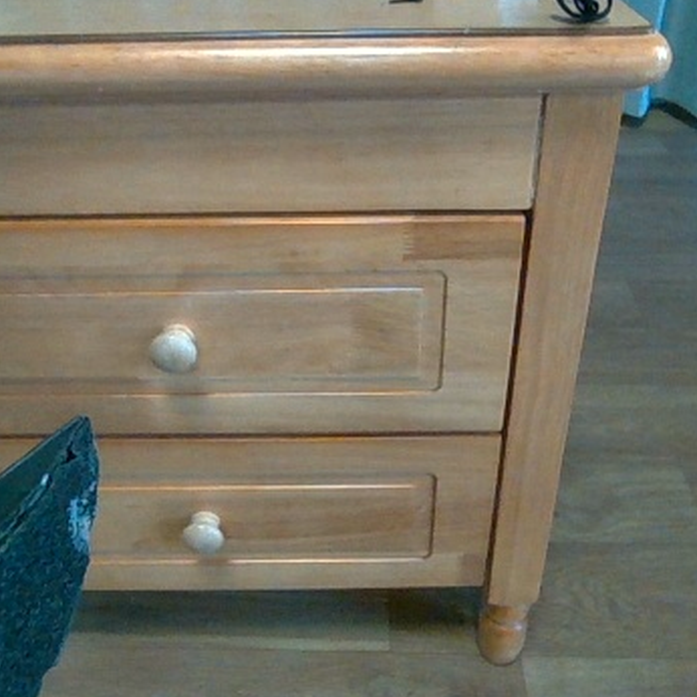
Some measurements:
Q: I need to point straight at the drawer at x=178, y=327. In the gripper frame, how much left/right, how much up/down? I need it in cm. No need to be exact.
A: left 10 centimeters, then down 18 centimeters
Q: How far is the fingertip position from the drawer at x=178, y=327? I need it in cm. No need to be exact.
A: 35 centimeters
